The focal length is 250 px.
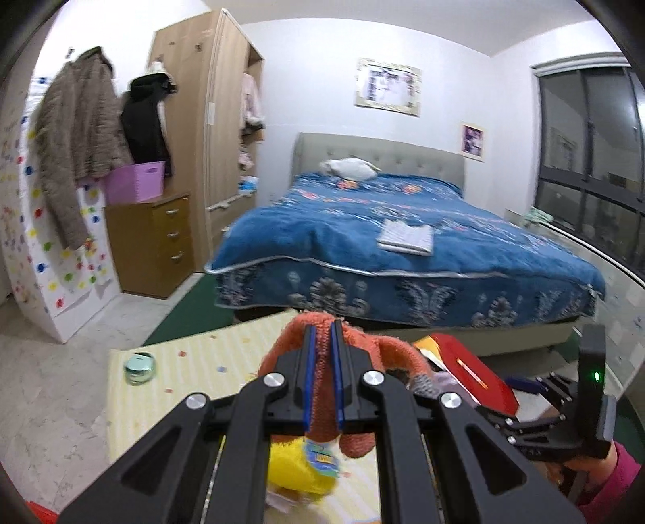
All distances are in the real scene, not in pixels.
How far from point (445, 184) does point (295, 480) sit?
2625 mm

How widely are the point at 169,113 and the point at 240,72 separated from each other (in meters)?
0.723

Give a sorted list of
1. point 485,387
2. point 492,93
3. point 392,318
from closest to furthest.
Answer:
1. point 485,387
2. point 392,318
3. point 492,93

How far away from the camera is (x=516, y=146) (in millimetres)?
1801

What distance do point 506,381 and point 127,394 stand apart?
1.914 ft

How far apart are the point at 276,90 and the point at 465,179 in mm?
2333

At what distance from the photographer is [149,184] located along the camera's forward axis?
3.686 ft

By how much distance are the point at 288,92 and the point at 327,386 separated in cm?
283.7

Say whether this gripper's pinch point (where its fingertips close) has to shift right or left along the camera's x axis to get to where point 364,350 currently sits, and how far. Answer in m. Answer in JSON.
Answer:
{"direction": "right", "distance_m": 0.018}

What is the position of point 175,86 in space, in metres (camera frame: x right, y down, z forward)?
(-0.953, -1.214, 1.067)

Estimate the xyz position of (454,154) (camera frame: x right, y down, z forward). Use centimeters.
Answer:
(149.7, -133.0, 228.5)

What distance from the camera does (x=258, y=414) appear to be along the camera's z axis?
2.42 inches

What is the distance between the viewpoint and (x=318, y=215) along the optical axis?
0.834 metres

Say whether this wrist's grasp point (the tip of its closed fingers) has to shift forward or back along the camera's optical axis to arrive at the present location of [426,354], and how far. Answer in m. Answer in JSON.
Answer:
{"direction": "forward", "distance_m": 0.118}

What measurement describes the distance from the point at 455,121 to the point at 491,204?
1.081 metres

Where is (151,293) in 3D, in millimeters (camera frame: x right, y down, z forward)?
(-1060, 129, 1284)

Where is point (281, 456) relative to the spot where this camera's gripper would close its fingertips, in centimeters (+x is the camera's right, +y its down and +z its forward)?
(-4.3, 16.3, 8.0)

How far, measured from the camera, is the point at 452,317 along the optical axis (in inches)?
27.62

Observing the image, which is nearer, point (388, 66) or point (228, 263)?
point (228, 263)

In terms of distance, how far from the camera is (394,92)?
210.1 cm

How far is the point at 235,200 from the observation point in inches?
76.74

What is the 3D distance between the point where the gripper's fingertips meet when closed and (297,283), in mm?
545

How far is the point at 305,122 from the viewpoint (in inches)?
89.74

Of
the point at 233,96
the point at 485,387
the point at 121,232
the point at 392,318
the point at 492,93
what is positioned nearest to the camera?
the point at 485,387

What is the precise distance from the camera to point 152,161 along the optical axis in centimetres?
117.8

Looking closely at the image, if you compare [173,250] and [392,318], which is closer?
[392,318]

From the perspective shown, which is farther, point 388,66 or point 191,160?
point 388,66
